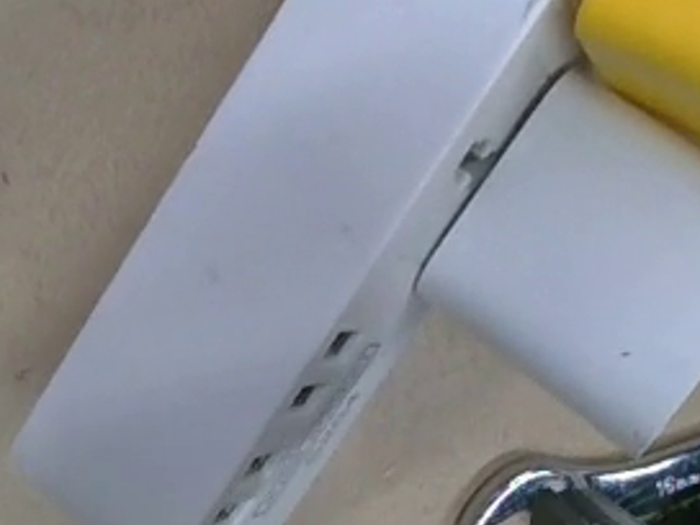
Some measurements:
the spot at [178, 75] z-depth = 7.9 in.
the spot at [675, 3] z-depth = 5.3 in.
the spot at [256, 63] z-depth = 5.8 in.
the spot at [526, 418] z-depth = 9.6 in.
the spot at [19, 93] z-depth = 7.5 in.
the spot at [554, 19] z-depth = 5.6 in.
